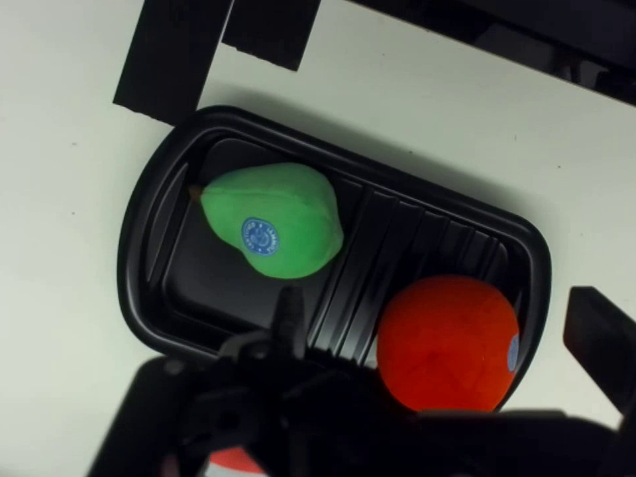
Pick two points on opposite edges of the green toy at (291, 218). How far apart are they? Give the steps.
True size ≈ 7.2 cm
Endpoints: (215, 234), (337, 209)
Size in the image = √((337 - 215)² + (234 - 209)²) = 125 px
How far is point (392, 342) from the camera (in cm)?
25.8
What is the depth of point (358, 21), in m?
0.30
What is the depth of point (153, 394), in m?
0.10
